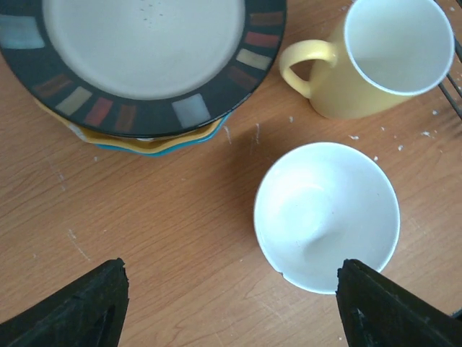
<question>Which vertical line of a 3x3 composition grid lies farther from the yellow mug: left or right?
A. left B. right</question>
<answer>A</answer>
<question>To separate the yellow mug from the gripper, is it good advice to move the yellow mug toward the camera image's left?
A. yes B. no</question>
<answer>B</answer>
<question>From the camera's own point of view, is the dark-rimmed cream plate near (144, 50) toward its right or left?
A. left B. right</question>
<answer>A</answer>
